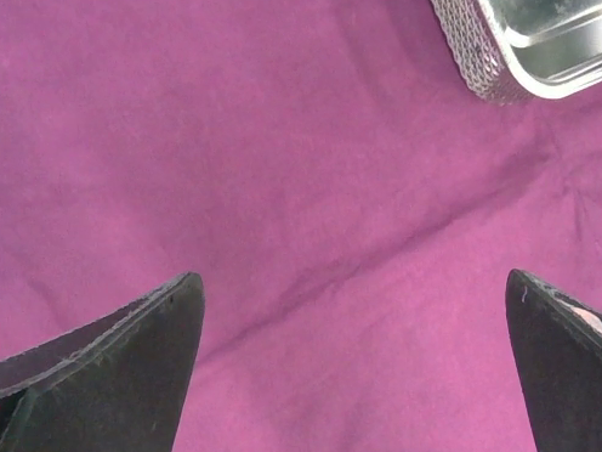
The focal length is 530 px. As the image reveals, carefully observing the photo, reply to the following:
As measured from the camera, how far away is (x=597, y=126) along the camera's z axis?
12.81 inches

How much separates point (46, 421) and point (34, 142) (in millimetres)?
256

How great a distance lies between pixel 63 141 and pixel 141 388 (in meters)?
0.23

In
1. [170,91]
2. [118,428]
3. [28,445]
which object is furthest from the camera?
[170,91]

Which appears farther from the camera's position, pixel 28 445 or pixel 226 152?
pixel 226 152

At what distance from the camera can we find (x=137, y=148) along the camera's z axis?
303 millimetres

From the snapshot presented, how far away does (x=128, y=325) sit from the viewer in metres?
0.11

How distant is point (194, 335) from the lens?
145 mm

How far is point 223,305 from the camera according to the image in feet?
1.01

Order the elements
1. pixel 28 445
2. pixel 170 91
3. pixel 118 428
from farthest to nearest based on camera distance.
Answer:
pixel 170 91, pixel 118 428, pixel 28 445

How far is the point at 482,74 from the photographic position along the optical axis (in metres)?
0.28

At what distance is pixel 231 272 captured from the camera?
309 millimetres

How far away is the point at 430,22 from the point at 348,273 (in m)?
0.16

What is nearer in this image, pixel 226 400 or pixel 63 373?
pixel 63 373

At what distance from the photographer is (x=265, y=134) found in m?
0.31

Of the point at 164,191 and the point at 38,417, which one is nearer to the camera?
the point at 38,417

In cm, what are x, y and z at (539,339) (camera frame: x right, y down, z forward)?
(5.5, 2.6, 11.5)

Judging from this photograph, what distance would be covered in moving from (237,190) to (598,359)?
24.3 cm

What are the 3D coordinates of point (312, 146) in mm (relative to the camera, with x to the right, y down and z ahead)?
(8, -47, 311)

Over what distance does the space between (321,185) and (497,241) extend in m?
0.12

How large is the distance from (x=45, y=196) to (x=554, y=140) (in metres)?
0.30

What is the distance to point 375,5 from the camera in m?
0.31

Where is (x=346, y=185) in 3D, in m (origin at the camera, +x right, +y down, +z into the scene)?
(0.028, -0.024, 0.313)
